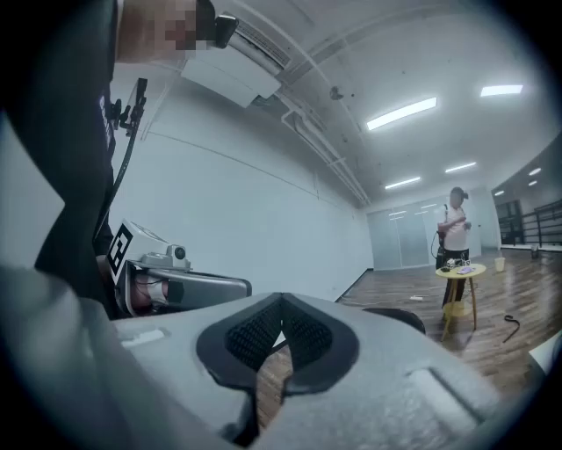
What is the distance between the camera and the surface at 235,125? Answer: 1.30m
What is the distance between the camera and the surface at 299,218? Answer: 1.86m
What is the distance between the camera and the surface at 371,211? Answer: 4.73m
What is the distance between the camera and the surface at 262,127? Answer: 1.64m
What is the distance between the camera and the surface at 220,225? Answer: 1.06m
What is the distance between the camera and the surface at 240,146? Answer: 1.31m
